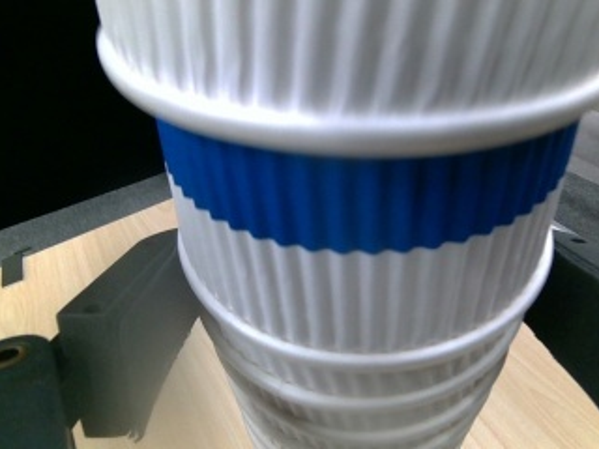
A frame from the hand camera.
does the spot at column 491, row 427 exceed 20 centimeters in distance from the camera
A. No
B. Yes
B
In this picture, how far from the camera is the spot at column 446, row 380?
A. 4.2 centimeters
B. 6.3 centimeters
B
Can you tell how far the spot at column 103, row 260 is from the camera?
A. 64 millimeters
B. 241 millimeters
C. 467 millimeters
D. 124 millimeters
C
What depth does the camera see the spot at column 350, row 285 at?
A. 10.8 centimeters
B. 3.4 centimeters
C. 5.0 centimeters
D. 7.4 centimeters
C
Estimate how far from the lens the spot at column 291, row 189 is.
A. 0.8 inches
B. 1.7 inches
B
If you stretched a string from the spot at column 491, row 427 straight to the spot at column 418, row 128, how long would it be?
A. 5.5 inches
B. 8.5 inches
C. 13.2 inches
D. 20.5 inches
C
